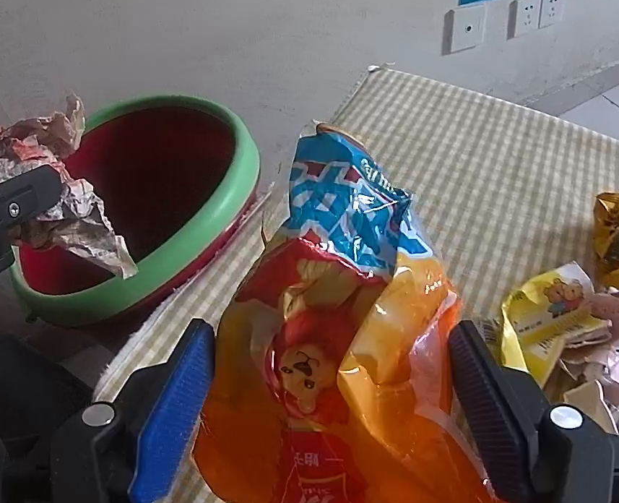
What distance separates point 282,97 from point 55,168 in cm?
51.0

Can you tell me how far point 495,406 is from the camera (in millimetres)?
80

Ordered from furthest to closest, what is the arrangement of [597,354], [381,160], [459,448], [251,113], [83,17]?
1. [251,113]
2. [83,17]
3. [381,160]
4. [597,354]
5. [459,448]

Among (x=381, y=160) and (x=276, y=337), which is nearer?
(x=276, y=337)

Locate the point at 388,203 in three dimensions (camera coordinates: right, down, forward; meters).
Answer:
(0.022, -0.013, 0.120)

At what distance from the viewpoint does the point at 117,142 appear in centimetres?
42.8

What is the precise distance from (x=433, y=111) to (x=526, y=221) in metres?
0.15

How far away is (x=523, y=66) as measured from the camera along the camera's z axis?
0.84 metres

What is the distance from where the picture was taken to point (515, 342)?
205 mm

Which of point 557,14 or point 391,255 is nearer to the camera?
point 391,255

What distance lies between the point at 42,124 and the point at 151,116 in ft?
0.83

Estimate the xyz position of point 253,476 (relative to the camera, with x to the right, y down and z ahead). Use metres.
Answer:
(-0.015, 0.060, 0.106)

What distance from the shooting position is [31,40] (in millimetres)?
402

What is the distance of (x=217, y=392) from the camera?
11.3 centimetres

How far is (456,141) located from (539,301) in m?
0.18

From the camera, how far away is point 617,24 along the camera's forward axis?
0.89 metres

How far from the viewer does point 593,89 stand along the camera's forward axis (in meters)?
1.02

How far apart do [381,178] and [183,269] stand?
7.38 inches

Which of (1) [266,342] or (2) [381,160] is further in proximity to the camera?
(2) [381,160]

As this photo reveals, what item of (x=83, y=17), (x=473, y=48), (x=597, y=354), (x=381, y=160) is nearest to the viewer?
(x=597, y=354)

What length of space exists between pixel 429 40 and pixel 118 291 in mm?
652

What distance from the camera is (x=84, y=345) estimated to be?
79.8 centimetres

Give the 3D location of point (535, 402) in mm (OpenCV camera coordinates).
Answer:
(45, 31, 79)
